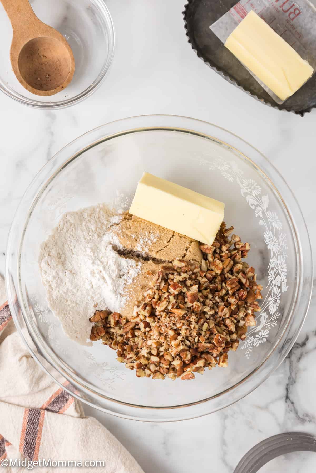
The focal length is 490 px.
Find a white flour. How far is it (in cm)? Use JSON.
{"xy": [84, 268], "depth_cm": 45.1}
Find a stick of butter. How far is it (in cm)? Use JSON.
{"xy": [177, 208], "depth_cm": 43.7}
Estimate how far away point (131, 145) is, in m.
0.473
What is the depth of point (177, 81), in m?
0.480
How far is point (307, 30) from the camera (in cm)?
46.7
